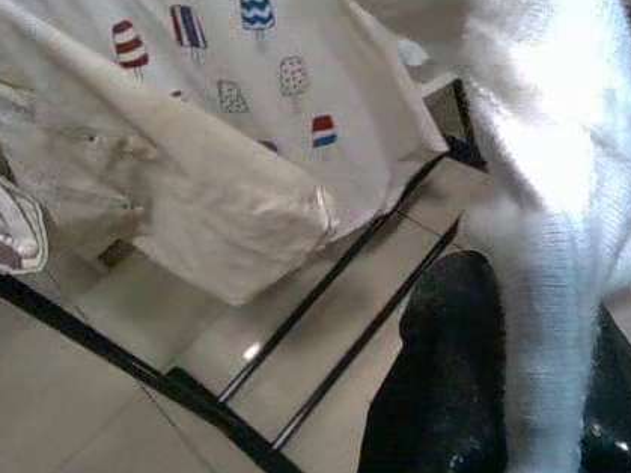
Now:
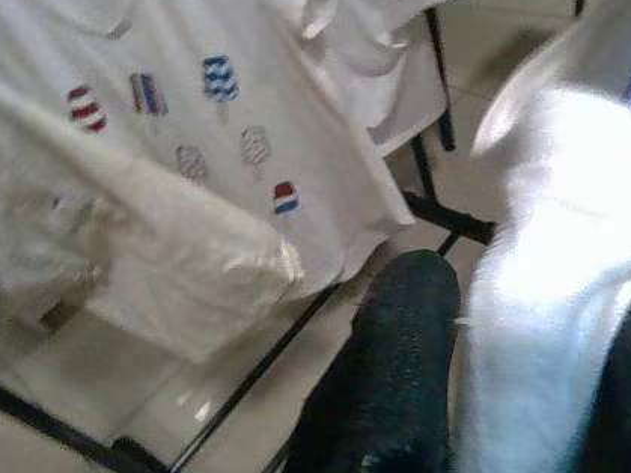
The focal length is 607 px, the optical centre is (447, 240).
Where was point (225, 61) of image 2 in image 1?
out of view
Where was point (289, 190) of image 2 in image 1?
[328, 124]
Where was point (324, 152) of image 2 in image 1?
[362, 87]
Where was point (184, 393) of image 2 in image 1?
[230, 330]
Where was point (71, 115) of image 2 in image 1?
[115, 49]
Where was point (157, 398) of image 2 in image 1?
[207, 332]
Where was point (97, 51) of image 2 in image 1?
out of view
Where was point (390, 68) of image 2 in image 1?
hidden
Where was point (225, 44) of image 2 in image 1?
out of view
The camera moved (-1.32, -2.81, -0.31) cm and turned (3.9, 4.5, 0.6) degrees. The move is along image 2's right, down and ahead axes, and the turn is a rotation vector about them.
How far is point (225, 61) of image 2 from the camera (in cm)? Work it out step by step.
In image 1: out of view, so can't triangulate
Estimated depth ≈ 63.0 cm
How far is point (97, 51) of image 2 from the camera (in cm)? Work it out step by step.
In image 1: out of view, so can't triangulate
Estimated depth ≈ 60.3 cm
